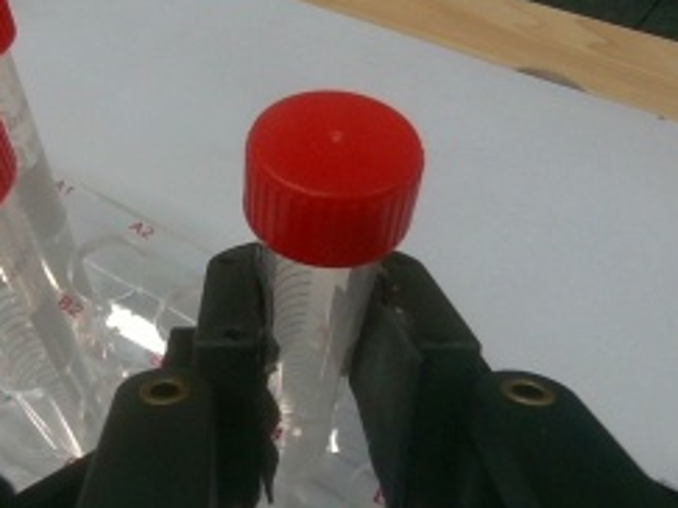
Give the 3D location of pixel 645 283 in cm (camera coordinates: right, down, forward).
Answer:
(10.5, 1.0, 22.8)

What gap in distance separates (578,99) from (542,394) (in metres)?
0.243

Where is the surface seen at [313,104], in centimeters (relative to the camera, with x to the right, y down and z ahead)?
(-0.3, -1.5, 6.3)

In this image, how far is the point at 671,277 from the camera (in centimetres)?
23.0

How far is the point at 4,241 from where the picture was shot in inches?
3.12

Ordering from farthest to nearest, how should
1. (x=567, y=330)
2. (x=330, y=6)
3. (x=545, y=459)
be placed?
(x=330, y=6) → (x=567, y=330) → (x=545, y=459)

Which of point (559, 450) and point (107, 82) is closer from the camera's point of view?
point (559, 450)

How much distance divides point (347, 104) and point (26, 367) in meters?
0.076

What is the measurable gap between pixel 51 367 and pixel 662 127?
0.268 m

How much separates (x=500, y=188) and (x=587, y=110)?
0.067 meters

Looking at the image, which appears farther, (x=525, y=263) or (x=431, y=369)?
(x=525, y=263)

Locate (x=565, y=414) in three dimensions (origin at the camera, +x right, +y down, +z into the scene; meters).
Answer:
(0.025, 0.018, 0.071)

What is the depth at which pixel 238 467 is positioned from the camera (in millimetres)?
77

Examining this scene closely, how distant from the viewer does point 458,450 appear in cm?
8.0

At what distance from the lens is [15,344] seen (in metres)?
0.095

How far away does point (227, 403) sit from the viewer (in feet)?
0.244

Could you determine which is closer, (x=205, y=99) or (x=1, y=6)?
(x=1, y=6)

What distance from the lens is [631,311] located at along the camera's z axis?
220 millimetres

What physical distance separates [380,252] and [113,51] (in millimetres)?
262

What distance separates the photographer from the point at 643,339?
8.41 inches

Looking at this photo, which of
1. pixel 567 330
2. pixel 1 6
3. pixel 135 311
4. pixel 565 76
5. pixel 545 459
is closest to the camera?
pixel 545 459

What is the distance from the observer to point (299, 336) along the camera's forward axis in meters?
0.083

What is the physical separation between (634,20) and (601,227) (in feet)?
4.694
